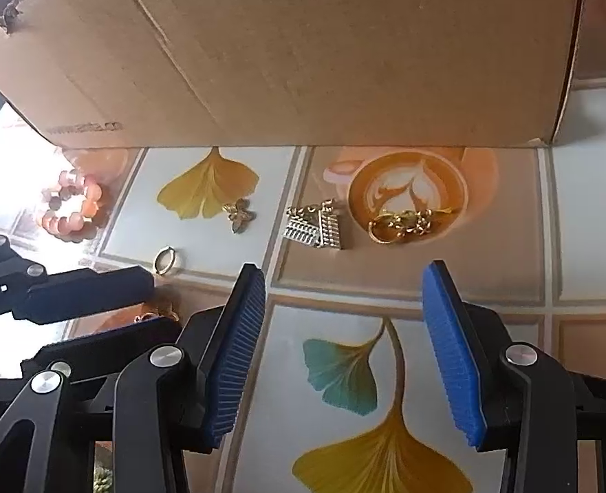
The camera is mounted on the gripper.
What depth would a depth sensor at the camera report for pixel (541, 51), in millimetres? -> approx. 100mm
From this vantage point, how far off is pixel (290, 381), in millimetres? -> approx. 138mm
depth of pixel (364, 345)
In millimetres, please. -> approx. 135mm
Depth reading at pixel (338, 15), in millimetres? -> approx. 108mm
